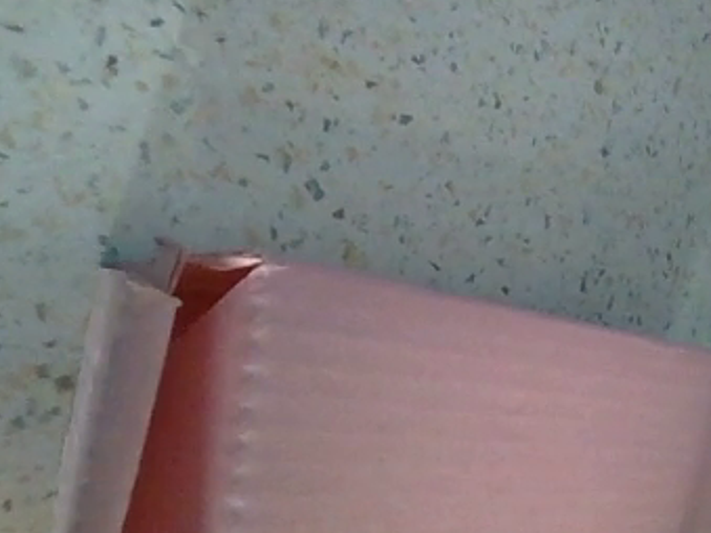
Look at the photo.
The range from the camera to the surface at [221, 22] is 143 mm.
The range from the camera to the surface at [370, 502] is 119 mm.
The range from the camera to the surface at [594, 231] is 226 mm.
